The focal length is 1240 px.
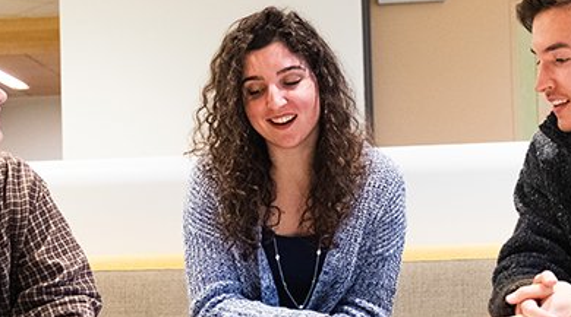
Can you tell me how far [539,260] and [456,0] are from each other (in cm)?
347

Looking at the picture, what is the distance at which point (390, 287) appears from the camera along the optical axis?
2.51m

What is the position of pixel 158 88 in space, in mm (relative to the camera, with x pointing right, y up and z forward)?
(-546, 302, 5362)

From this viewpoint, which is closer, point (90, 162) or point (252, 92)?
point (252, 92)

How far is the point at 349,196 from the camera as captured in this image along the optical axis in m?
2.52

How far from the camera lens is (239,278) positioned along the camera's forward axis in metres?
2.50

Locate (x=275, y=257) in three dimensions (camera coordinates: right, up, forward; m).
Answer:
(-0.02, -0.20, 2.53)

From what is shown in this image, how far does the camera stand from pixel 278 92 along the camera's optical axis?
2529mm

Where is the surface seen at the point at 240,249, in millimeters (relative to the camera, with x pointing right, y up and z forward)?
(-90, -183, 2497)

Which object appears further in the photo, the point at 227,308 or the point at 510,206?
the point at 510,206

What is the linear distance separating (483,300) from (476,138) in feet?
9.10

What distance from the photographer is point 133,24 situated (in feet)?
17.8

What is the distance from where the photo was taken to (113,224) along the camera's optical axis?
3256mm

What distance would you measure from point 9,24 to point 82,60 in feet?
16.8

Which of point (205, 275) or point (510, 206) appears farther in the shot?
point (510, 206)

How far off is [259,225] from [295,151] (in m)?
0.18

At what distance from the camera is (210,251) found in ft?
8.13

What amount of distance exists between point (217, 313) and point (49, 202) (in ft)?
1.31

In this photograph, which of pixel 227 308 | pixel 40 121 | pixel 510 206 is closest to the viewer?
pixel 227 308

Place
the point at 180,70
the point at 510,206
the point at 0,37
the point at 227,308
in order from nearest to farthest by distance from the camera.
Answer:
1. the point at 227,308
2. the point at 510,206
3. the point at 180,70
4. the point at 0,37

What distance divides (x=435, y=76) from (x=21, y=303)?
351cm

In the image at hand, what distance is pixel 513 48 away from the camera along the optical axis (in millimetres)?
5615

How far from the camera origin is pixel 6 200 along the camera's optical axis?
2.37 metres
